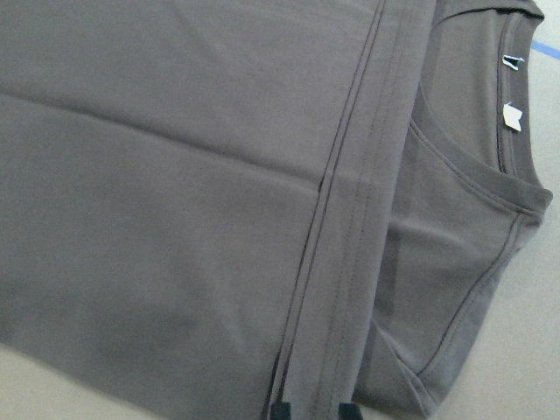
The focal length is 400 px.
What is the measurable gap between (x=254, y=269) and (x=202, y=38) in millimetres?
153

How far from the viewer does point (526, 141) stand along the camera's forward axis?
0.897ft

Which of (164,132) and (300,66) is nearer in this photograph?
(164,132)

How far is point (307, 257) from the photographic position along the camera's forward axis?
20.9 centimetres

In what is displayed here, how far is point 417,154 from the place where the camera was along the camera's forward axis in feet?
0.822

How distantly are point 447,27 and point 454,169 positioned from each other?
127 mm

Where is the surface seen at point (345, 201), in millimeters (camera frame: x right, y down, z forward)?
(36, -4, 227)

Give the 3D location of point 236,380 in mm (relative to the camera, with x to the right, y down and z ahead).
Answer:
(-20, 76, 180)

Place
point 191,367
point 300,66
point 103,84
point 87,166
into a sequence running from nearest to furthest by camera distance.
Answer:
point 191,367, point 87,166, point 103,84, point 300,66

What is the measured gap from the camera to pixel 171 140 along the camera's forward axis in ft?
0.727

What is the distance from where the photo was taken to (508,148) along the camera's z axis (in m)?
0.268

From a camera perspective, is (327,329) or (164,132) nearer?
(327,329)

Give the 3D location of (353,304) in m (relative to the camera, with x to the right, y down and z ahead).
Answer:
(0.036, 0.048, 0.204)

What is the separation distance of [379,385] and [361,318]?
3.1 cm

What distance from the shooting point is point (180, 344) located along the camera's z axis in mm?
181

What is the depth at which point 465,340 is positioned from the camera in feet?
0.683

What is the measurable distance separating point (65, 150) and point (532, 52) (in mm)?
339

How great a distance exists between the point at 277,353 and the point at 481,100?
22.1 centimetres

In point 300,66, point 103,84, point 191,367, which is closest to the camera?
point 191,367

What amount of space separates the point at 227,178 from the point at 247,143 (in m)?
0.026

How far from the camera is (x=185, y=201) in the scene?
0.685ft

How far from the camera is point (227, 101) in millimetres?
240

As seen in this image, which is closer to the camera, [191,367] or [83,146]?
[191,367]
